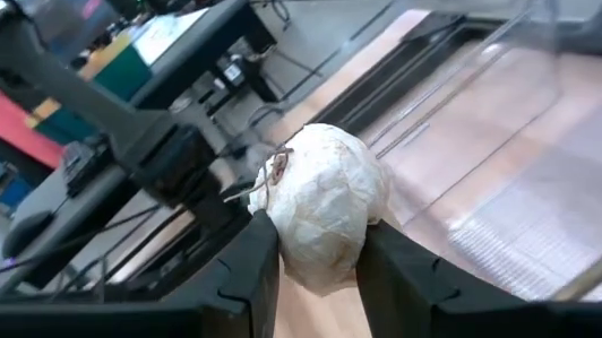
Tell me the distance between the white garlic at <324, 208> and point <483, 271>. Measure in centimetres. 21.3 cm
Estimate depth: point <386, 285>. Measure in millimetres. 85 mm
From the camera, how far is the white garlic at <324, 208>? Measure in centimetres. 9.5 cm
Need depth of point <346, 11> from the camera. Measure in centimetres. 324.4 cm
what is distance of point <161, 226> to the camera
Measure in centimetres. 55.4 cm
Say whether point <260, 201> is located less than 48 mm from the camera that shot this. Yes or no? No
